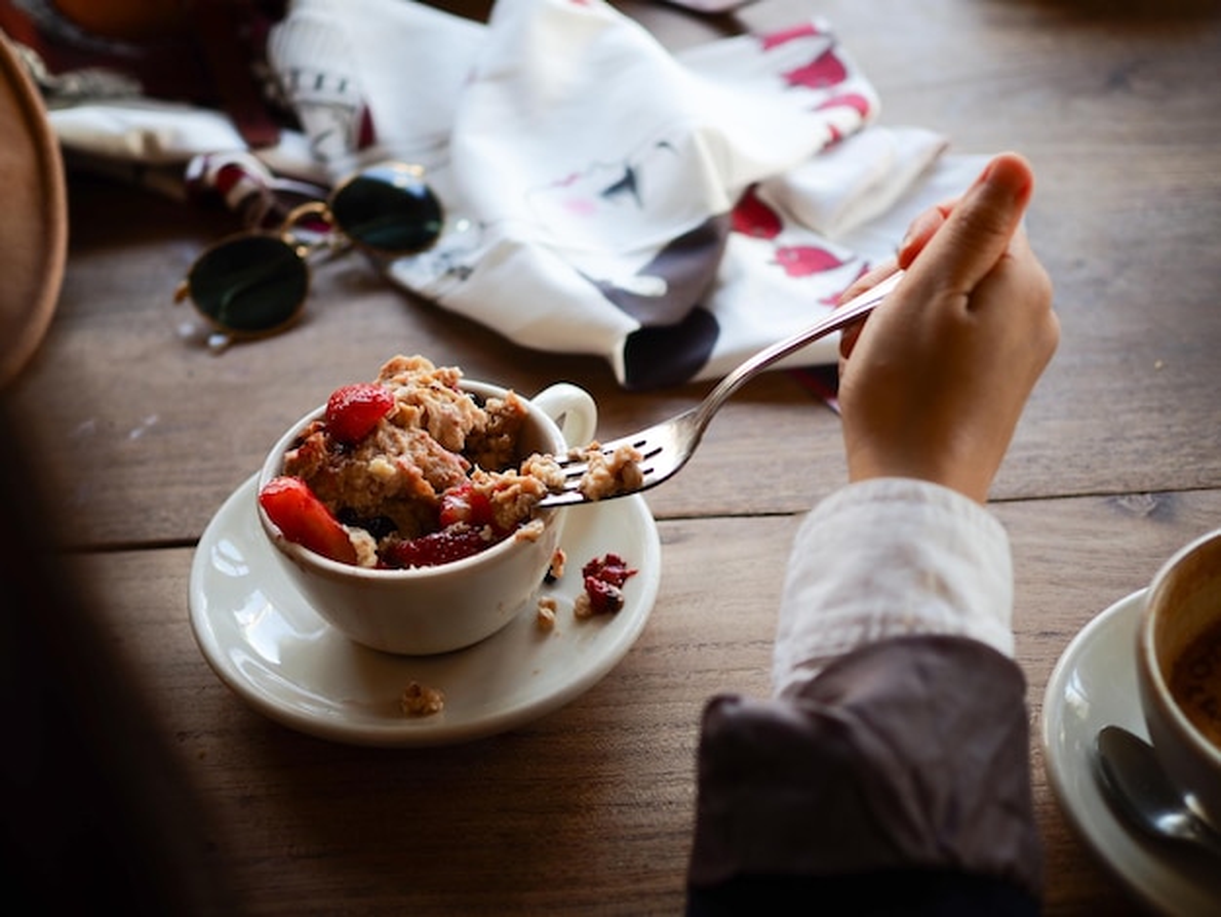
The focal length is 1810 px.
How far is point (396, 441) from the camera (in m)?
0.58
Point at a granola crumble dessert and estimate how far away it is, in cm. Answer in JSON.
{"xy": [412, 471], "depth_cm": 57.1}
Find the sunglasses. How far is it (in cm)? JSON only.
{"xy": [309, 229], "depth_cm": 84.1}
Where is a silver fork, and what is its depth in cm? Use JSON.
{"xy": [695, 420], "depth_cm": 59.0}
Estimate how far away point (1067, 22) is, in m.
0.96
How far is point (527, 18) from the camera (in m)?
0.87
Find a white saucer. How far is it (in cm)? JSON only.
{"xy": [373, 681], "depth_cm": 57.2}
